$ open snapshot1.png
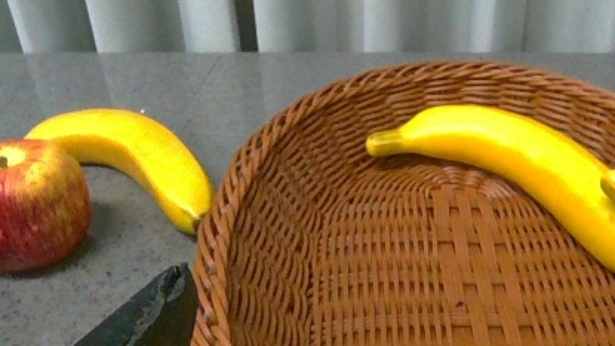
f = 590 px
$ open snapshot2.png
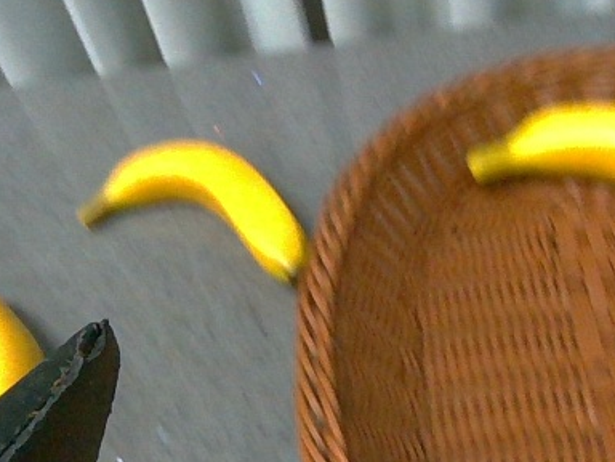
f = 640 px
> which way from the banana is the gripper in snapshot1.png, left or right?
Right.
